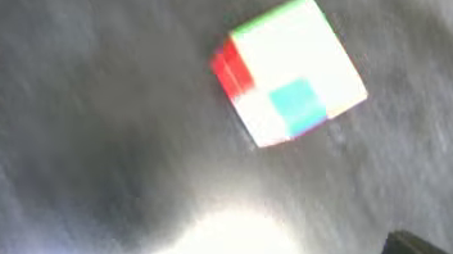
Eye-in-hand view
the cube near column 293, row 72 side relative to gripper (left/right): Right.
